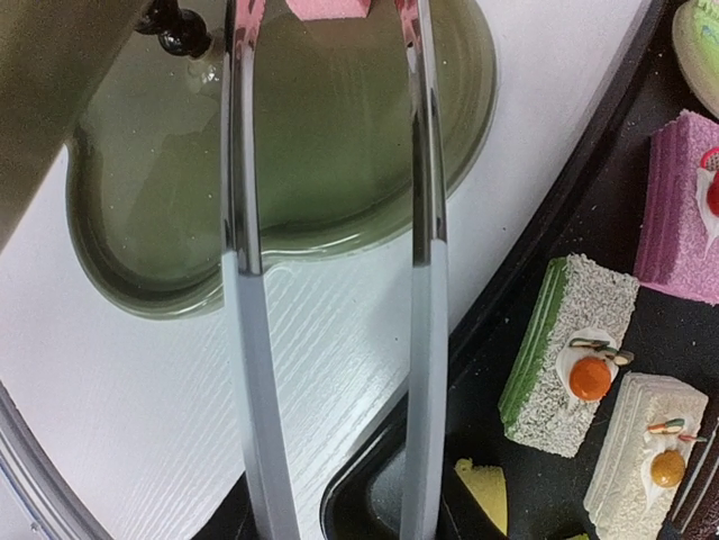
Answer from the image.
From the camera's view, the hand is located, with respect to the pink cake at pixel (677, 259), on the left.
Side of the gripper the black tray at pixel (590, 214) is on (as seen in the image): right
